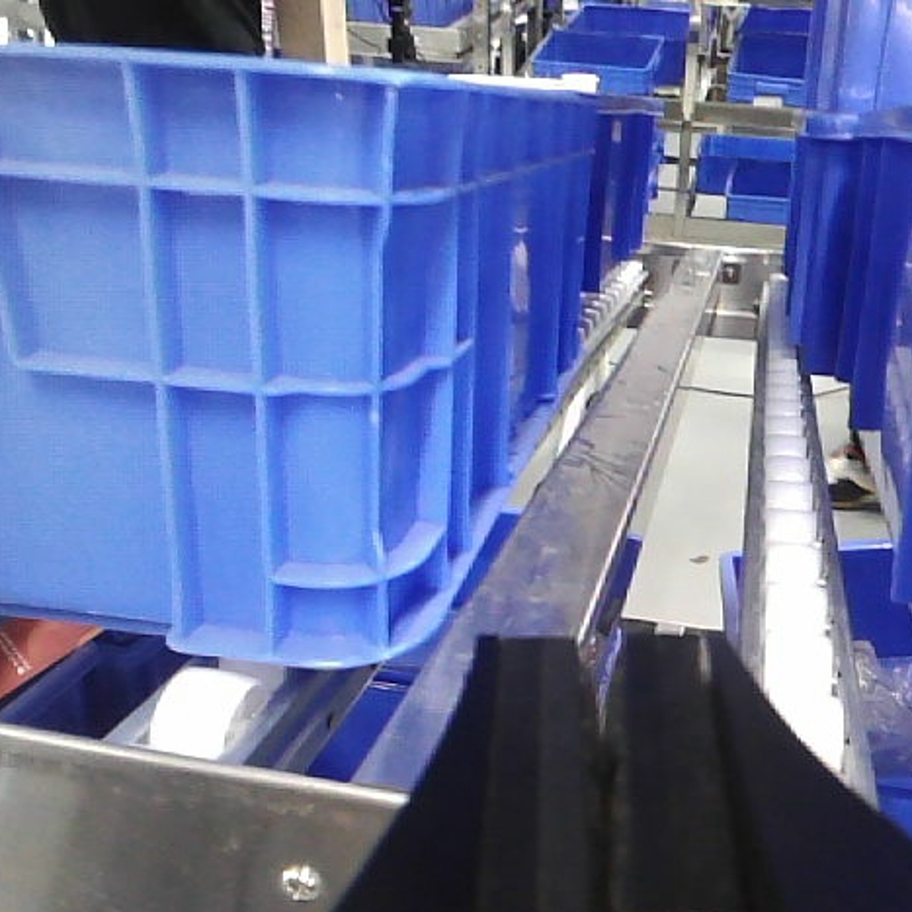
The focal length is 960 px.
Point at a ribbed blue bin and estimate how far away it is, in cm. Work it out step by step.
Location: (262, 334)
Endpoints: (266, 662), (313, 66)
Apparent size = √((313 − 266)² + (662 − 66)²) = 598 px
True size ≈ 15.7 cm
Distance = focal length × true size ÷ apparent size = 960 × 15.7 ÷ 598 = 25.2 cm
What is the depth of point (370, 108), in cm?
22.1
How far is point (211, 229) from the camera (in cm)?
23.4
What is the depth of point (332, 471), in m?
0.258
